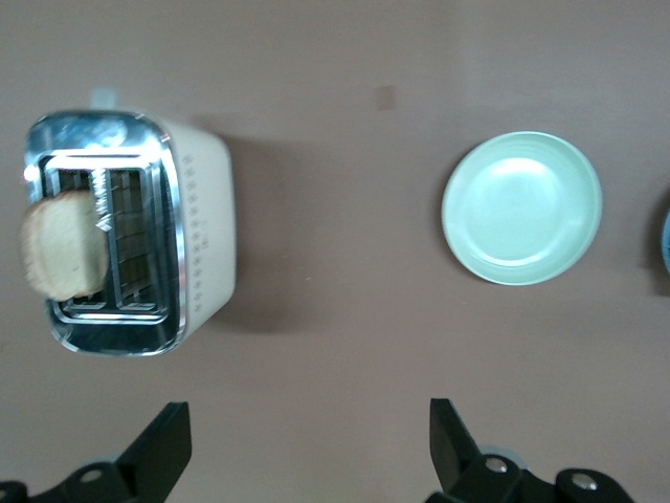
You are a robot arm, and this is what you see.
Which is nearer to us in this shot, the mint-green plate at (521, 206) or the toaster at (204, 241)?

the toaster

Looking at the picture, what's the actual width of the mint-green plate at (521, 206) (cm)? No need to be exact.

21 cm

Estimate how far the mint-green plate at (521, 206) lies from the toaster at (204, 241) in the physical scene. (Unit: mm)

407 mm

